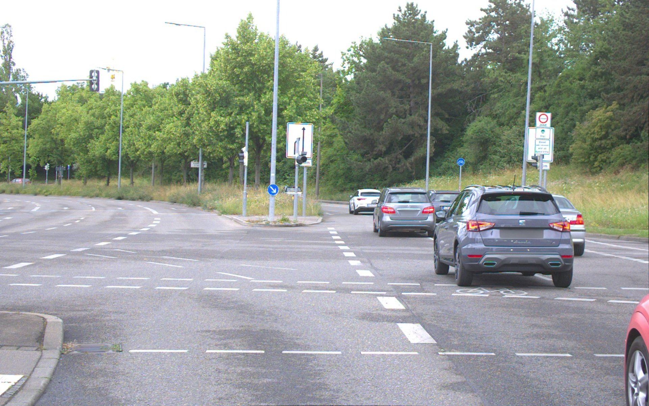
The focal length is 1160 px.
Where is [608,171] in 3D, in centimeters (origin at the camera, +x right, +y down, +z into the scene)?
(1772, -168, 7157)

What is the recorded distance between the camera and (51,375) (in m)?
8.80

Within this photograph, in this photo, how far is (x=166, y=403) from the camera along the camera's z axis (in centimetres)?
805

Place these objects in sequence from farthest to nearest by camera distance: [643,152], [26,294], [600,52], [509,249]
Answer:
[600,52]
[643,152]
[509,249]
[26,294]

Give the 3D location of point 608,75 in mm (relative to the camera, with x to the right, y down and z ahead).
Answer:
(18773, -8050, 75900)

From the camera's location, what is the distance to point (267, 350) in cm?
1041

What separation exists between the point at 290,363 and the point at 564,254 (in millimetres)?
7622

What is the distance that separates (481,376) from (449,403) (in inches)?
45.1

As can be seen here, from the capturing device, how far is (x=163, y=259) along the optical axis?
23168 millimetres

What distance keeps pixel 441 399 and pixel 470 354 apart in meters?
2.16

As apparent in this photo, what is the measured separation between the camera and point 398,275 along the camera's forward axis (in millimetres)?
19704

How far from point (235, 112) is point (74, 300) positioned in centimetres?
4709

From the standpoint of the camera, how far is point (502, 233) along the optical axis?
16392 mm

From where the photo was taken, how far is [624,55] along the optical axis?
70450 millimetres

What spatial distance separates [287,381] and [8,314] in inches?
193

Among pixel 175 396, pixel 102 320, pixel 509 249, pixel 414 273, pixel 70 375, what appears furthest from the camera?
pixel 414 273

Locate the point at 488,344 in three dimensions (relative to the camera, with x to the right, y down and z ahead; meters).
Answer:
(1.60, 1.39, 11.09)

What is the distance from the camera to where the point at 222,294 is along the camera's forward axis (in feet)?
51.0

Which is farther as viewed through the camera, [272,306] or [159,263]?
[159,263]

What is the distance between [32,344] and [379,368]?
10.3 feet

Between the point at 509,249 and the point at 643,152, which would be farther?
the point at 643,152

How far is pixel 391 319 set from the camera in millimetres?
12934

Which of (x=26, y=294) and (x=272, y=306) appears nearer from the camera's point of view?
(x=272, y=306)
